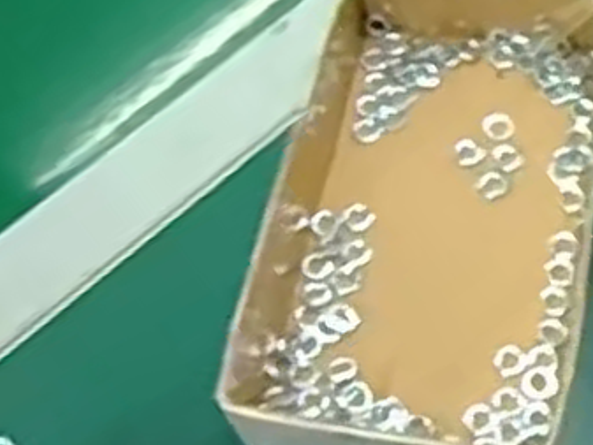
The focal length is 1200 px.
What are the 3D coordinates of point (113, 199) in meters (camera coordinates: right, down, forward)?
(-0.065, -0.008, 0.448)

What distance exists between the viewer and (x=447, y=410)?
383mm

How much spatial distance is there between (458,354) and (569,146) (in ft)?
0.29

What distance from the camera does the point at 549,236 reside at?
1.334 feet

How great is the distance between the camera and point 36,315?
421 millimetres

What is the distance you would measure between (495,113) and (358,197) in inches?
2.35

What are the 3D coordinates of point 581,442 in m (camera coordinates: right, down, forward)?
(0.093, 0.072, 0.384)

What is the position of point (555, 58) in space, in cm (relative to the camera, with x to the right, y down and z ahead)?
(9.7, -6.1, 43.9)

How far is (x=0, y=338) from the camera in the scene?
41.6 centimetres

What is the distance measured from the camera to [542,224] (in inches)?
16.14

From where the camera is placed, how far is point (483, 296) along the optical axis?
0.40 metres

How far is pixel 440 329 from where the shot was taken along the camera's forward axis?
39.8 cm

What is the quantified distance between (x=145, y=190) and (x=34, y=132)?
56.4cm

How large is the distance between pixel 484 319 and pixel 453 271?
2.1cm

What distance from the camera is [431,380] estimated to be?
0.39m

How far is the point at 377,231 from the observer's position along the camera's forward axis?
16.53 inches
